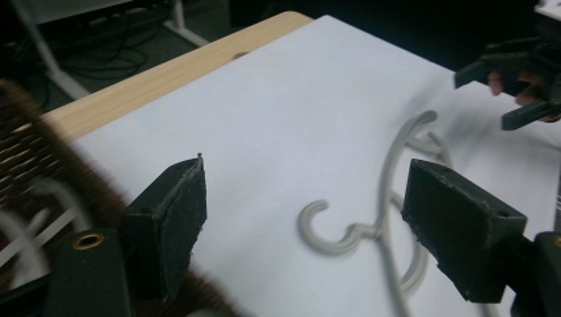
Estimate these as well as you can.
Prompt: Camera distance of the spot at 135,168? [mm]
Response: 334 mm

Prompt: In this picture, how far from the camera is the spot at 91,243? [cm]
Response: 6.4 cm

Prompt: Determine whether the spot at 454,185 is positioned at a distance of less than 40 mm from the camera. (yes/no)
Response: no

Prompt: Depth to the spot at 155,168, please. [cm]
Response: 33.6 cm

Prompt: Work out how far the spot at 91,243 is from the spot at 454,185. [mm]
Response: 94 mm

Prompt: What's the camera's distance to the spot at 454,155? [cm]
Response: 40.7 cm

